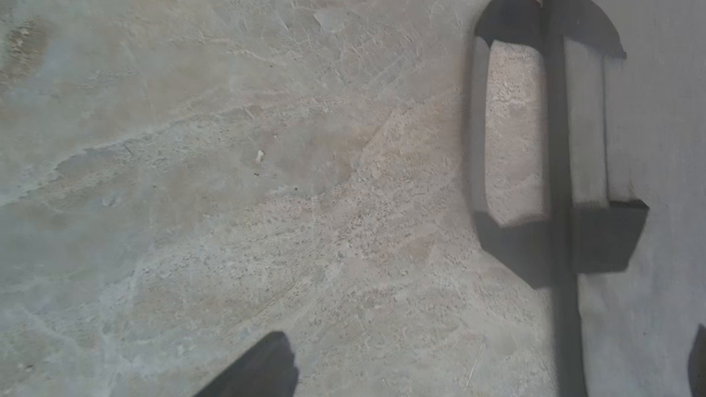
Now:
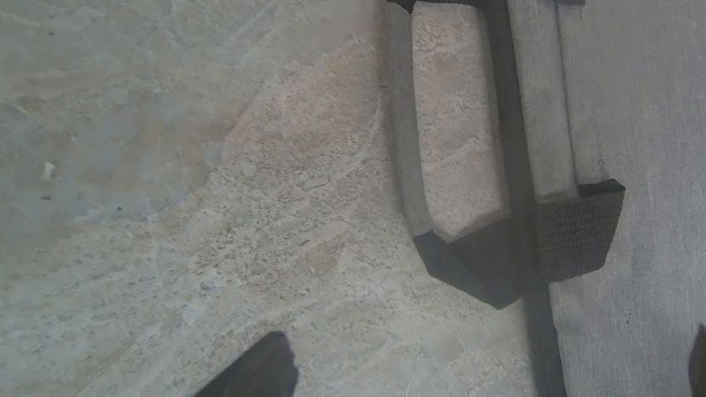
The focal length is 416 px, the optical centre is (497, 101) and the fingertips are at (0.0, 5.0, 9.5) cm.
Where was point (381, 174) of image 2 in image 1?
[464, 191]
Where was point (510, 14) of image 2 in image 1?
[566, 57]
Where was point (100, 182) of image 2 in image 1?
[287, 168]
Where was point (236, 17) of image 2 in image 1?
[378, 64]
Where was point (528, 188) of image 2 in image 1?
[567, 194]
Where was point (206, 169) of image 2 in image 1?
[349, 169]
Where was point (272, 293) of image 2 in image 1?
[383, 269]
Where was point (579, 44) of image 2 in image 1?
[619, 89]
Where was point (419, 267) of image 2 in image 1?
[486, 271]
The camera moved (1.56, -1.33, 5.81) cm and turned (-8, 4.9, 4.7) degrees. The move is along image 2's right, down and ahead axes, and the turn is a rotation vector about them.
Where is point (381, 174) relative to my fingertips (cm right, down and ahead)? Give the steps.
Same point in image 1: (464, 191)
Lens distortion: small
With the camera's turn undone = (464, 191) rotated by (8, -4.9, -4.7) degrees = (434, 136)
Disparity in x = 434 − 381 = 53 px
Pixels from centre = 434 − 497 = -63 px
Depth = (focal length × move right − pixels from centre × move ahead) / disparity = (416 × 1.56 − (-63) × 5.81) / 53 = (648.96 − (-366.03)) / 53 = 1014.99 / 53 = 19.2 cm
Right of the camera ≈ -5.3 cm
Down from the camera ≈ 3.2 cm
From the fingertips = (right, down, depth) − fingertips = (-5.3, 3.2, 19.2) − (0.0, 5.0, 9.5) = (-5.3, -1.8, 9.7) cm
Would closing now pinch that exact spot? no
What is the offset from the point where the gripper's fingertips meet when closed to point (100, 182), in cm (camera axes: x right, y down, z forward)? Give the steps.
Same point in image 1: (287, 168)
Lens distortion: small
With the camera's turn undone = (287, 168) rotated by (8, -4.9, -4.7) degrees = (248, 130)
Disparity in x = 248 − 100 = 148 px
Pixels from centre = 248 − 497 = -249 px
Depth = (focal length × move right − pixels from centre × move ahead) / disparity = (416 × 1.56 − (-249) × 5.81) / 148 = (648.96 − (-1446.69)) / 148 = 2095.65 / 148 = 14.2 cm
Right of the camera ≈ -13.6 cm
Down from the camera ≈ 2.6 cm
From the fingertips = (right, down, depth) − fingertips = (-13.6, 2.6, 14.2) − (0.0, 5.0, 9.5) = (-13.6, -2.4, 4.7) cm
Would closing now pinch that exact spot? no
